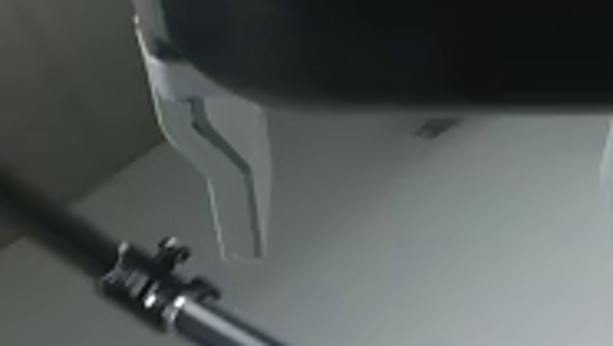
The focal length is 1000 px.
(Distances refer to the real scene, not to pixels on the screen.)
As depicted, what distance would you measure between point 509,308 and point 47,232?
1.057 metres

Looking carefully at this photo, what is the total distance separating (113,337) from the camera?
1866mm

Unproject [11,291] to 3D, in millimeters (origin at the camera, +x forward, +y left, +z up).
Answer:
(2132, 613, -247)

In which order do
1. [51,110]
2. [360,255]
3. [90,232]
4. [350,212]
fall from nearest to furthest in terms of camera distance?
[90,232], [360,255], [350,212], [51,110]

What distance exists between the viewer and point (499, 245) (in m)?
1.725

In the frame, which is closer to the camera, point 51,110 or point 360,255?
point 360,255

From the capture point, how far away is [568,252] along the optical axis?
164.5 cm

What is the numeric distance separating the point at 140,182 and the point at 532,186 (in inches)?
38.05

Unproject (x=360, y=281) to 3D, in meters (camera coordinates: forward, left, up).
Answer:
(1.768, -0.096, -0.193)

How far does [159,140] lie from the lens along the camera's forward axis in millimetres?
2469

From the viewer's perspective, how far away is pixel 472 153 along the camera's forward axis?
6.573 ft

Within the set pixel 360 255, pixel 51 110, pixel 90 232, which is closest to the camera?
pixel 90 232

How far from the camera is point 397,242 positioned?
1.831 m

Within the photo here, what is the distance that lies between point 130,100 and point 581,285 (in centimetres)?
122.3

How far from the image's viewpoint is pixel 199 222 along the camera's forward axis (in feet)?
6.973

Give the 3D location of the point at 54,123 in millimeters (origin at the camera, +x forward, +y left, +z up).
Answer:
(2278, 561, 110)

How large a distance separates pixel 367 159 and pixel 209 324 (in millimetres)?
1457

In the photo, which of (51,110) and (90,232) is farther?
(51,110)

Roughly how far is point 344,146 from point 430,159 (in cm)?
23.5

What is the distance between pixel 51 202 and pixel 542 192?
129.3 cm

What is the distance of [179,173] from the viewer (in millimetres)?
2346

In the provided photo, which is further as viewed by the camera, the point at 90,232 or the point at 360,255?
the point at 360,255

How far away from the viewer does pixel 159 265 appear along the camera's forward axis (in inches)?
28.38
